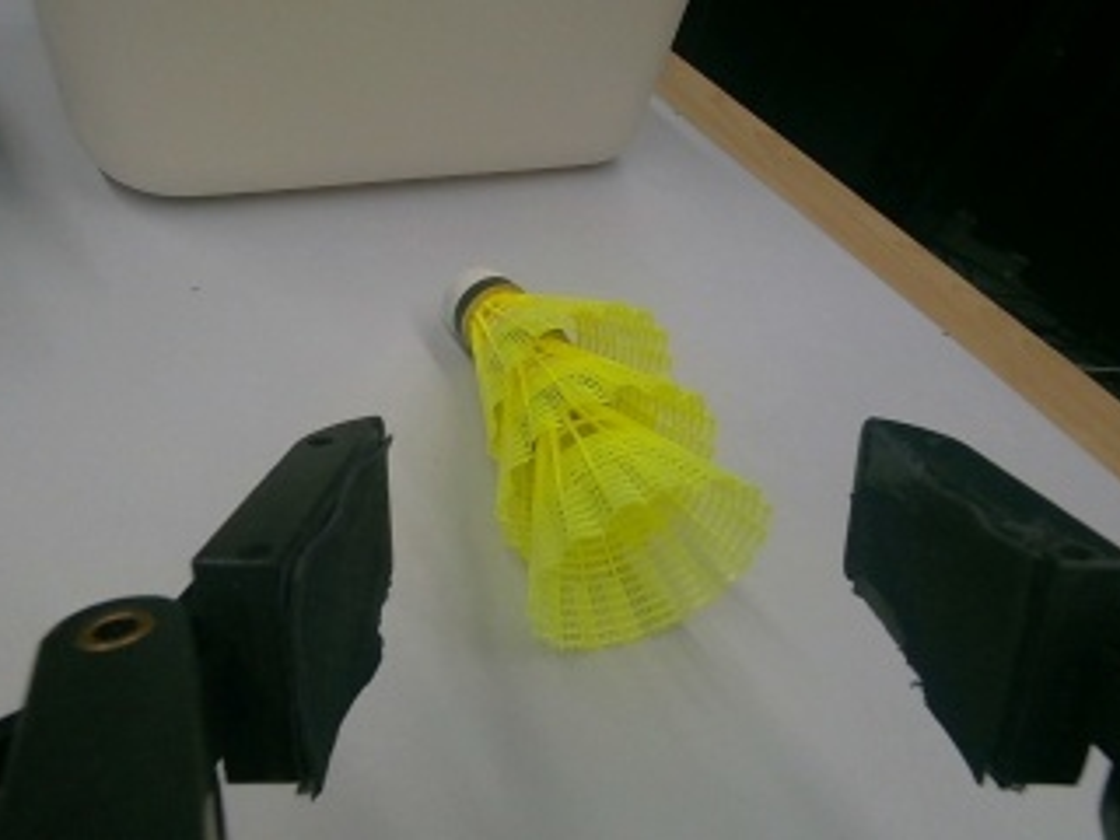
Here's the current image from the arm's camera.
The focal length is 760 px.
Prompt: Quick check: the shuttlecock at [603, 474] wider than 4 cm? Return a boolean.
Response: true

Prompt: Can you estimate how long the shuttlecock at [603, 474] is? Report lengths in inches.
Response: 3.9

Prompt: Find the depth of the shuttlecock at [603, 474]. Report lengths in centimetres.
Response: 18.2

